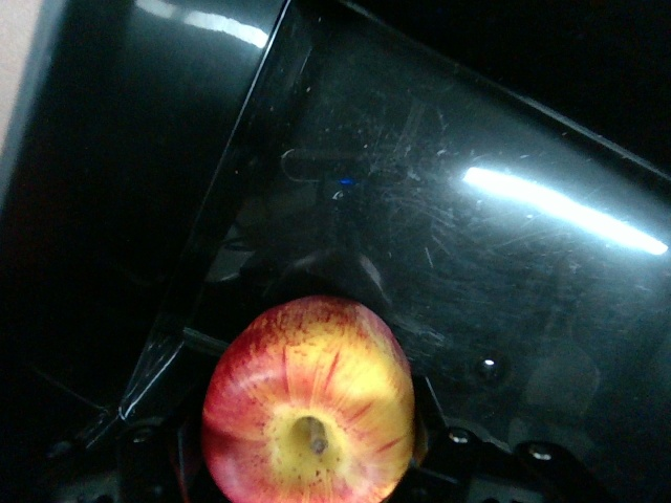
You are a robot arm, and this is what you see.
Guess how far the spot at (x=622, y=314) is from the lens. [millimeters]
180
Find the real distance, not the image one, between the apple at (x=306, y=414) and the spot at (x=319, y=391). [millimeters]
10
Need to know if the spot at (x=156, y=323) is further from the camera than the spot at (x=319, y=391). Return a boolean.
True
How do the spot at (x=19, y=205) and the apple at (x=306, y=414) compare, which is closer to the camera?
spot at (x=19, y=205)
